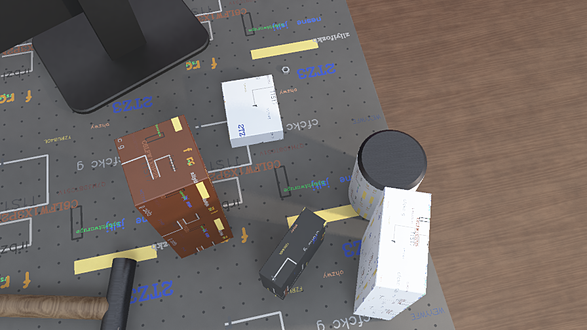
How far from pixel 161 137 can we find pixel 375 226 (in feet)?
0.706

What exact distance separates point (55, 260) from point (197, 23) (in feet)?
1.239

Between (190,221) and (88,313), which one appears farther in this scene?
(88,313)

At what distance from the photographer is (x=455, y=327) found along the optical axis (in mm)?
1311

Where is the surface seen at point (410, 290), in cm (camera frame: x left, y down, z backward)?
(-9.5, 10.2, -40.1)

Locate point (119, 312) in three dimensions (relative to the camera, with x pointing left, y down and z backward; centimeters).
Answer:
(19.1, 16.2, -54.1)

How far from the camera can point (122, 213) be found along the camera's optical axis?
61.4cm

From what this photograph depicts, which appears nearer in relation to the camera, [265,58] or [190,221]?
[190,221]

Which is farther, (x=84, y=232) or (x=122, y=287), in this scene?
(x=84, y=232)

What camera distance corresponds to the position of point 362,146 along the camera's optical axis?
1.732 ft

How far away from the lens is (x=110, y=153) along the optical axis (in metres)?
0.648

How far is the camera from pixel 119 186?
24.75 inches

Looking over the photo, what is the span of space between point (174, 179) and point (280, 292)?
18.0 cm

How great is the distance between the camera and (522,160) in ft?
4.956

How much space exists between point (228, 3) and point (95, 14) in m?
0.208

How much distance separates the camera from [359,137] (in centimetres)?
65.5

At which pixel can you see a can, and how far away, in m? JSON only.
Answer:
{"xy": [385, 168], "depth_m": 0.516}

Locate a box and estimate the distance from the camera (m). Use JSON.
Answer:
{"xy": [252, 110], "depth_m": 0.642}

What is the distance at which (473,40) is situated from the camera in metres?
1.699
